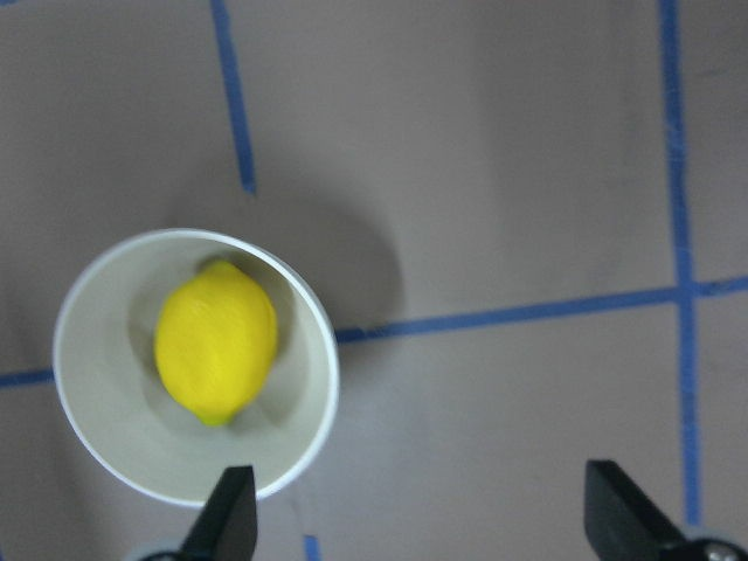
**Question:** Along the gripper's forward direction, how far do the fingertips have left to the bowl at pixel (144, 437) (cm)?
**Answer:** 15.7 cm

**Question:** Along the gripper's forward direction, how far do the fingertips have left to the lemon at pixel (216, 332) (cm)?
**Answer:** 14.8 cm

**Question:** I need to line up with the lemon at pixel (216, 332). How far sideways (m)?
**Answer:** Left: 0.102 m

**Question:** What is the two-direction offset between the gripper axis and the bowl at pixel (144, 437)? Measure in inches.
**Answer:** Left: 5.9 in, then down: 2.1 in

